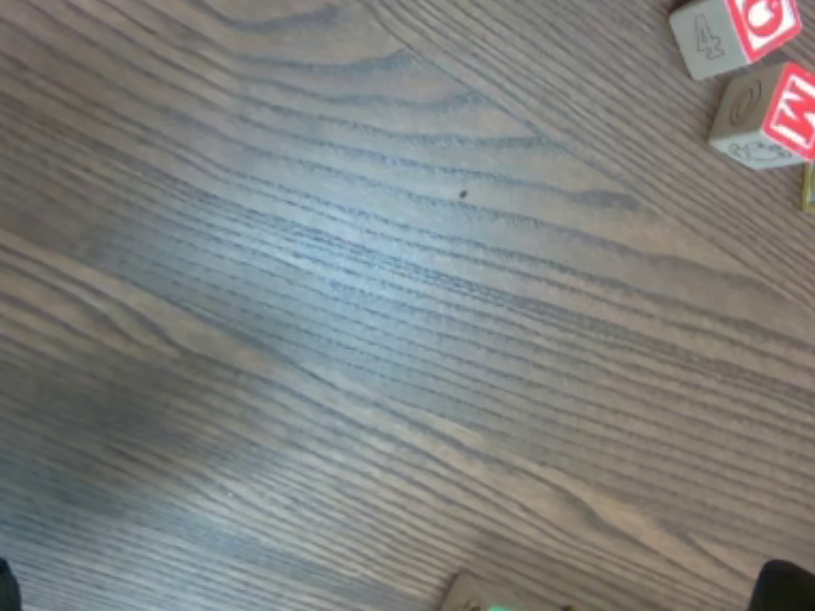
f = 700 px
Q: If I slice the image with a vertical cut through the gripper, which piece, right or left, would not contain the pale block at (773, 118)?
A: left
Q: With respect to the pale block at (773, 118), does a leftward slide of the gripper in the camera image move it toward it or away from it?
A: away from it
